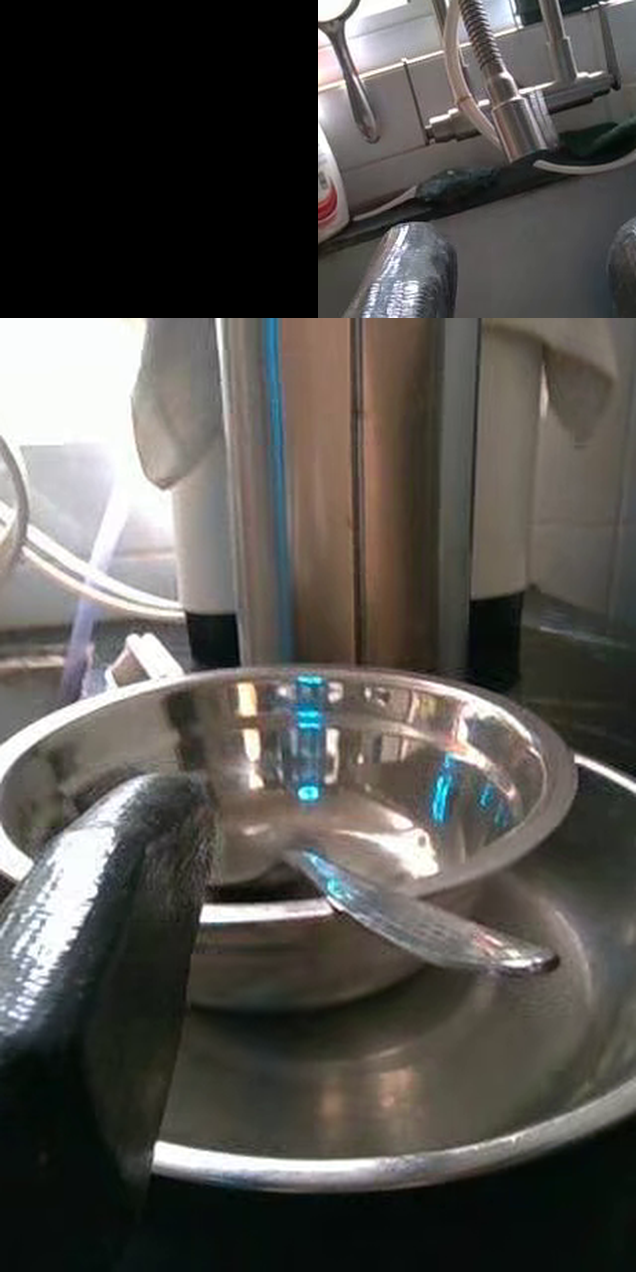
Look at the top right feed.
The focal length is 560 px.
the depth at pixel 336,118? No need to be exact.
53 centimeters
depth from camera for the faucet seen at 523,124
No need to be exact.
29 centimeters
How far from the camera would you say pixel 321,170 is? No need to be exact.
50 centimeters
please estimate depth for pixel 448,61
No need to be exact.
48 centimeters
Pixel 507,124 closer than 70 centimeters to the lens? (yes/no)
yes
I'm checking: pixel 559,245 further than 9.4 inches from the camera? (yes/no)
yes
